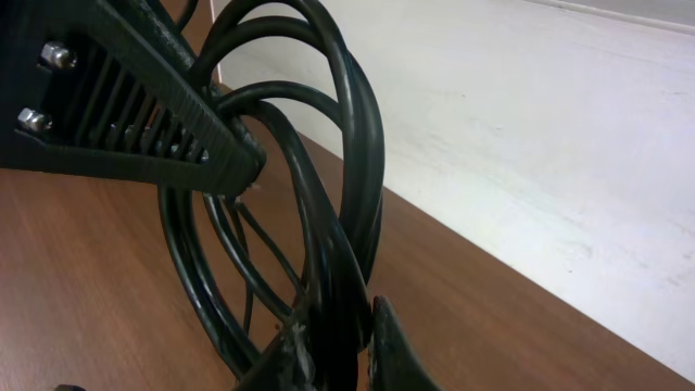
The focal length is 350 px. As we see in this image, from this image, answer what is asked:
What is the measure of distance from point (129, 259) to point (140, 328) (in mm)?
121

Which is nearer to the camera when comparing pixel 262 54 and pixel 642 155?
pixel 642 155

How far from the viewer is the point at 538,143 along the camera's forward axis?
0.474m

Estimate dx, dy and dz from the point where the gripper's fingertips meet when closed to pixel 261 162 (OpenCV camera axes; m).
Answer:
(-0.028, -0.045, 0.024)

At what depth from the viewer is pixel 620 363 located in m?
0.455

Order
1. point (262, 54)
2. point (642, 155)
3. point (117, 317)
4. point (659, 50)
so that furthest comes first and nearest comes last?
1. point (262, 54)
2. point (117, 317)
3. point (642, 155)
4. point (659, 50)

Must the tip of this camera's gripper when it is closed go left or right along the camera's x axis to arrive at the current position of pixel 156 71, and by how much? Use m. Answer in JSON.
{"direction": "left", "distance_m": 0.055}

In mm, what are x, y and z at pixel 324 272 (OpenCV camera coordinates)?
(-5, 20, 90)

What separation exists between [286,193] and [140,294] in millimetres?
289

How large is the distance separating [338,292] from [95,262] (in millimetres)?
529

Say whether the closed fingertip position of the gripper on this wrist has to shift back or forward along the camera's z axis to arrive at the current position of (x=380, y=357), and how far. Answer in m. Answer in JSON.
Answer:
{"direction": "back", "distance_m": 0.030}

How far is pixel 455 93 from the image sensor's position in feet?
1.745

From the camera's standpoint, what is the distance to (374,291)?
0.502m

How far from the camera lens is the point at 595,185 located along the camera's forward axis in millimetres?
442

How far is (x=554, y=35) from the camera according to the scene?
16.44 inches

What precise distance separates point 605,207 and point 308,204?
489mm

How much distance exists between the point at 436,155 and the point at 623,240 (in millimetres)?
281

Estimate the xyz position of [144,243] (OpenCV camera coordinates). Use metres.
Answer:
(-0.297, 0.074, 0.522)

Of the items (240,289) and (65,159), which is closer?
(65,159)

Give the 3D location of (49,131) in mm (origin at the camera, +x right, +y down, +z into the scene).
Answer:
(-90, -19, 106)

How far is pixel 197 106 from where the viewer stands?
0.354 ft

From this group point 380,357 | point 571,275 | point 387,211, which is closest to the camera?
point 380,357

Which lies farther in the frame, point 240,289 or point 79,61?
point 240,289

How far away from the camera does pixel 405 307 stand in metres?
0.486

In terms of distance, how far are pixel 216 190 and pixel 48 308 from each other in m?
0.460

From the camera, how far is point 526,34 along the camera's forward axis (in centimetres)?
43.8

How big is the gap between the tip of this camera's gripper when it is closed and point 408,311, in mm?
418
